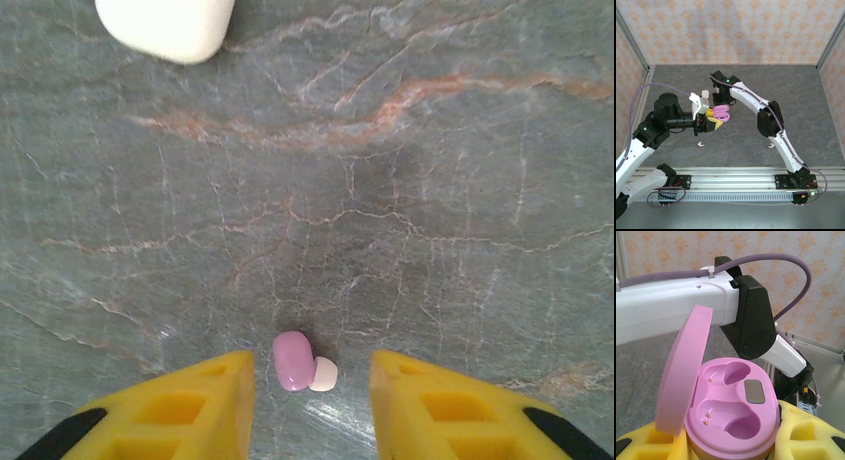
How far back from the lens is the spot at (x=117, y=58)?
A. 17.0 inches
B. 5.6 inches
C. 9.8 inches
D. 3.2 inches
B
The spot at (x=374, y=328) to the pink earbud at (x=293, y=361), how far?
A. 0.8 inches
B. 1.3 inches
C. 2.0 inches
B
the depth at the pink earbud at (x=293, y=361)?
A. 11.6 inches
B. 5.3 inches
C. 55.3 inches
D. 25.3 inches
B
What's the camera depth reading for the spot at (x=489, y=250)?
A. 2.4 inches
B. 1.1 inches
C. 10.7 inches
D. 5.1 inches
D
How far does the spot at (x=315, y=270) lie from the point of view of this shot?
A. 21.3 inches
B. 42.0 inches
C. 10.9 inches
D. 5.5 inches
D
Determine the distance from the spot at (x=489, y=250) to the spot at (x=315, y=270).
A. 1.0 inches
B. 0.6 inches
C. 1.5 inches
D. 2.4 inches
D
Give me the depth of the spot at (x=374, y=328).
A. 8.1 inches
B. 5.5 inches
B
